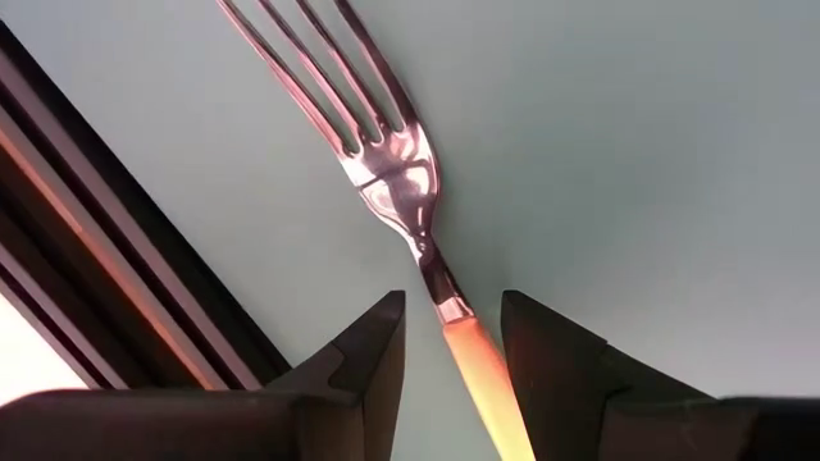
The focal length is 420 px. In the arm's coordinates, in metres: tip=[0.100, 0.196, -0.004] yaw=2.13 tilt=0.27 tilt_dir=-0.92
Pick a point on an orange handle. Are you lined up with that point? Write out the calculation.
Orange handle: at (481, 373)
Where the gripper would land: (456, 296)
Error right in the picture ~ 0.008 m
Error up in the picture ~ -0.023 m
Picture right, in the arm's axes = (cos(yaw), sin(yaw)) = (cos(2.13), sin(2.13)) = (-0.531, 0.848)
Picture up, in the arm's axes = (-sin(yaw), cos(yaw)) = (-0.848, -0.531)
Move = error right * picture right + error up * picture up = 0.008 * (-0.531, 0.848) + (-0.023) * (-0.848, -0.531) = (0.015, 0.019) m
Goal = tip + move = (0.100, 0.196) + (0.015, 0.019) = (0.115, 0.215) m
Length of the move = sqrt(0.015**2 + 0.019**2) = 0.024 m
Lined up (within 0.02 m)? 0.024 >= 0.02, so no
